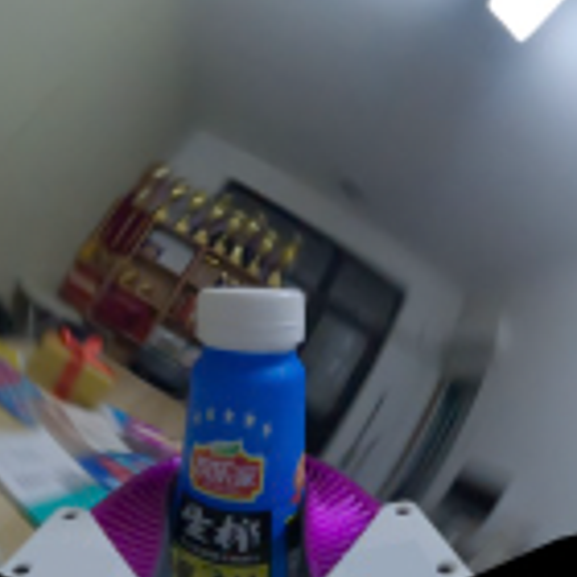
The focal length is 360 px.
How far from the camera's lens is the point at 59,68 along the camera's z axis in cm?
136.6

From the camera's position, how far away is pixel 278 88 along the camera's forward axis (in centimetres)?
260.3

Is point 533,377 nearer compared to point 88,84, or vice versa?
point 88,84

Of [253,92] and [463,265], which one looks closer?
[253,92]

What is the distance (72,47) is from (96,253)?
2.079 m

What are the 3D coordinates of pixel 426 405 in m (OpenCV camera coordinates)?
(1.634, 1.310, 3.797)

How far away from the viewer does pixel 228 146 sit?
146.51 inches

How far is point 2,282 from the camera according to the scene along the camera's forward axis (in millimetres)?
1972

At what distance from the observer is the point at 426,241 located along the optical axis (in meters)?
3.570

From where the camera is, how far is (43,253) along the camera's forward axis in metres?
2.346

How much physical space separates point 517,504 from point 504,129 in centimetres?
245.3

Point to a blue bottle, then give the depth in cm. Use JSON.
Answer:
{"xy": [245, 434], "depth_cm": 8.5}

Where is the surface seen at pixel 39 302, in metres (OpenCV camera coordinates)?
(-1.790, 0.075, 2.156)

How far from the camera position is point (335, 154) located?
3089 mm

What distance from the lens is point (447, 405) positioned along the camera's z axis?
351.8 cm

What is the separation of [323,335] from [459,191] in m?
1.944

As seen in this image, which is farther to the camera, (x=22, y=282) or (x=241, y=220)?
(x=241, y=220)

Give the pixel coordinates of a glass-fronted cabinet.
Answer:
(162,286)

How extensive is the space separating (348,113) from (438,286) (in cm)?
239.4
